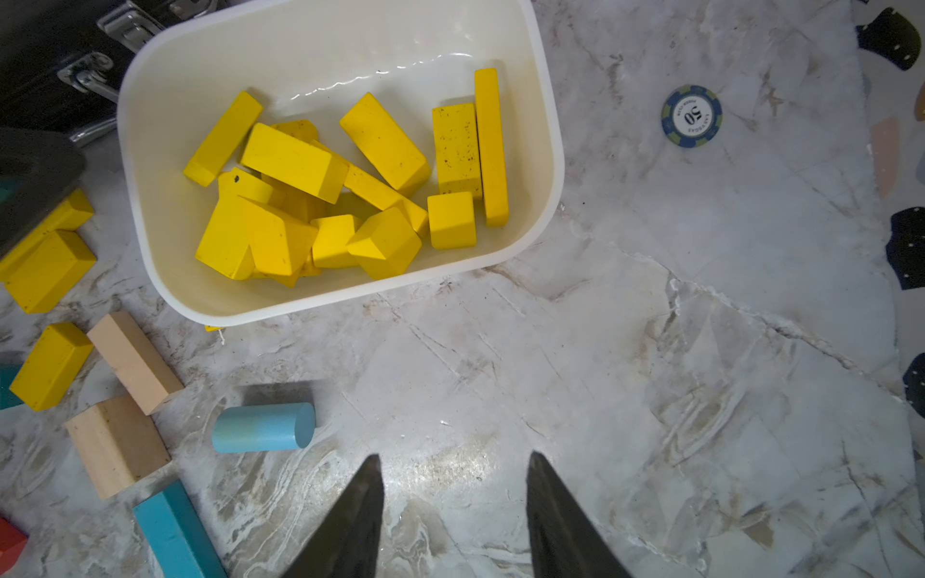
[request] Seen from the camera, does reaching the yellow cube at [377, 135] from its left put the hand between the small yellow block at [217, 149] and the yellow cube at [377, 135]?
[reply] Yes
[request] If the yellow cube at [377, 135] is handed over to where the small yellow block at [217, 149] sits, which way does it travel in the image, right or left?
[reply] Left
[request] Looking at a transparency of this image from its reverse side, is the white bin at [310, 53] to the right or left?
[reply] Right
[request] Would a sideways shift to the camera's left take the gripper away from or toward the blue cylinder at [252, 428]?
[reply] Toward
